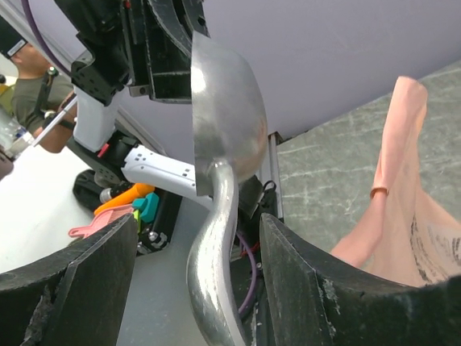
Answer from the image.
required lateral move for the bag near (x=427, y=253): Right.
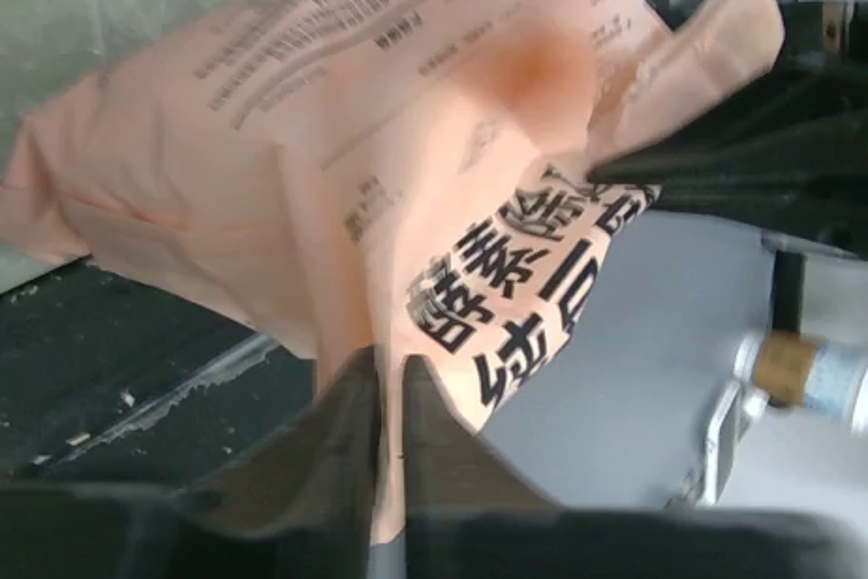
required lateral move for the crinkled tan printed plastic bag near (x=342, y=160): Left.
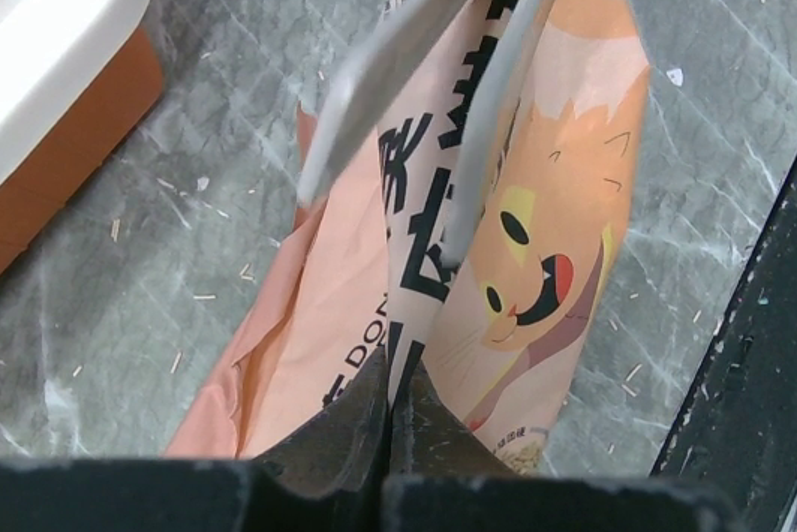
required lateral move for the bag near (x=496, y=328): Right.
